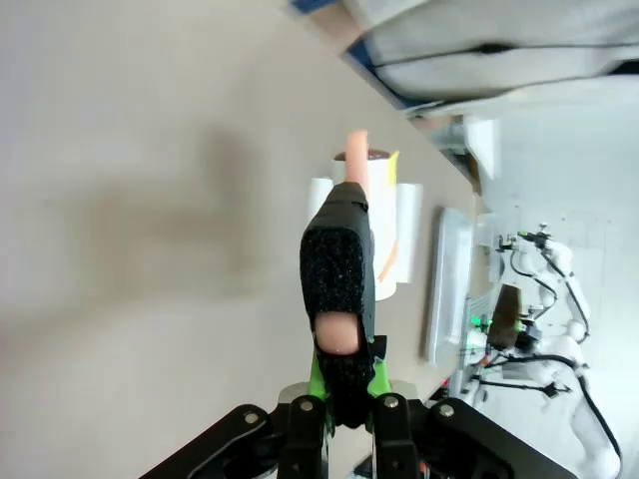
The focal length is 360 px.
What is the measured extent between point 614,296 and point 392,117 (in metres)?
3.85

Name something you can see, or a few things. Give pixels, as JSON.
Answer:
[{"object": "lint roller", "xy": [384, 230]}]

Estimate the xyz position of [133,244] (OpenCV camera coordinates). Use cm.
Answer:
(-12.6, 0.0, 22.5)

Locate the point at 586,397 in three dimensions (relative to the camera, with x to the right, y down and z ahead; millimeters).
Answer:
(784, 448, 788)

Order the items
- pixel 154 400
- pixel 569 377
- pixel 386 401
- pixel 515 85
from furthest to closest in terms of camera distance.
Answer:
pixel 569 377 → pixel 515 85 → pixel 154 400 → pixel 386 401

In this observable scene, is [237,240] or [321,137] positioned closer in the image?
[237,240]

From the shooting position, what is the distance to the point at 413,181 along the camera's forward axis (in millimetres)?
637

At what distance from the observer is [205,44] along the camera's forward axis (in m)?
0.25

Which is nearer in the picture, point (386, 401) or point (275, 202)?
point (386, 401)

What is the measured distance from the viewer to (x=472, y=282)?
2.10m

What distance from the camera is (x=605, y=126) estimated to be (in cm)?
295.9

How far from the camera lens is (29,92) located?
0.486ft

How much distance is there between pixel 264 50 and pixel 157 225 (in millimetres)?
189

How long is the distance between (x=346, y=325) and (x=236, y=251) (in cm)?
21.6

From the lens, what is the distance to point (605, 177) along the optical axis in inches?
118.43

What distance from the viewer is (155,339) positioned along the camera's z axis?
0.794ft

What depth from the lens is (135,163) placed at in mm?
219

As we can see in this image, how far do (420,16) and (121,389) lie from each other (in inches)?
25.69
